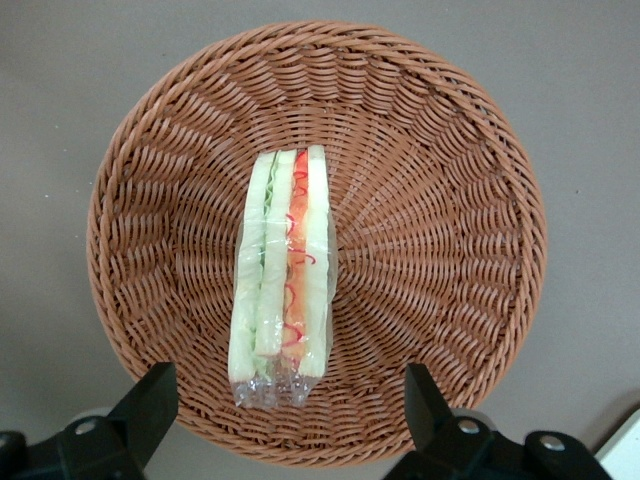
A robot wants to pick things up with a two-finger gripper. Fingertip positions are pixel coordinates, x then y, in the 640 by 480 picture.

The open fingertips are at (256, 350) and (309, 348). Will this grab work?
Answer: No

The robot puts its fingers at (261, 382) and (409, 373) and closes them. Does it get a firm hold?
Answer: No

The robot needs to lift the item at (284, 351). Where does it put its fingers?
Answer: [[218, 300], [345, 311]]

